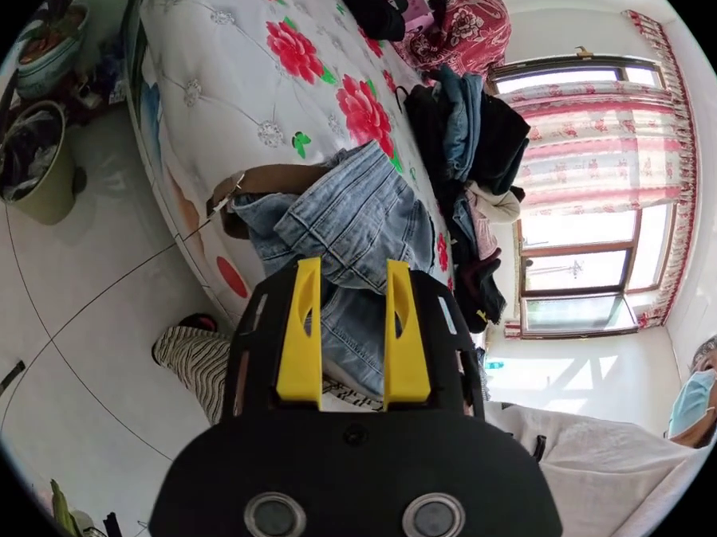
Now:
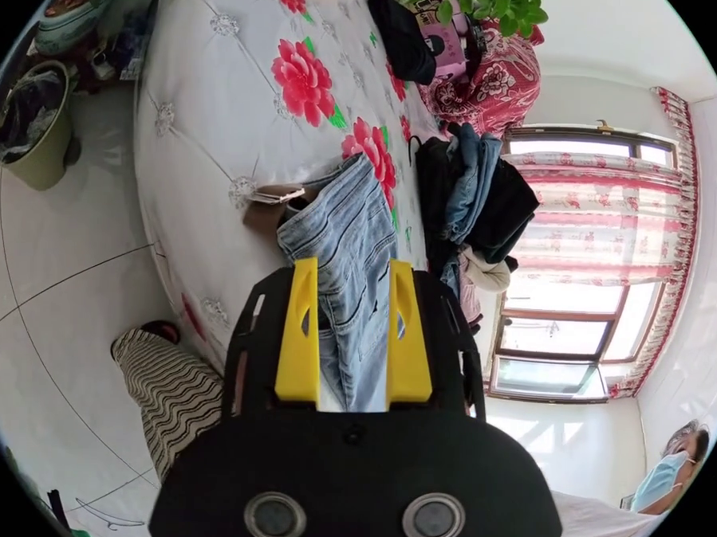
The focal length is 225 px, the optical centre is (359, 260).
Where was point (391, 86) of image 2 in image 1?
[367, 46]
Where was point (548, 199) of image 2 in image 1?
[545, 132]
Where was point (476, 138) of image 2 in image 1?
[457, 76]
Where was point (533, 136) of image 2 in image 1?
[517, 73]
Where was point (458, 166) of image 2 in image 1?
[445, 104]
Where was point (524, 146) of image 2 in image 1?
[511, 85]
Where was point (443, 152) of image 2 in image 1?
[429, 96]
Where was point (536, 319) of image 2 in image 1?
[556, 256]
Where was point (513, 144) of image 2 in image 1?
[500, 84]
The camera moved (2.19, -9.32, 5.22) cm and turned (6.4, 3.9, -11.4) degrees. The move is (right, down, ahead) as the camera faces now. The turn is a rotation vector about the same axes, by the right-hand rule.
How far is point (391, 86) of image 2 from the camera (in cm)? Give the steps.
In image 1: (367, 46)
Lens distortion: too large to triangulate
Estimated depth: about 60.2 cm
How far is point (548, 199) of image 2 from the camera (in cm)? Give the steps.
In image 1: (545, 132)
Lens distortion: too large to triangulate
Estimated depth: about 175.1 cm
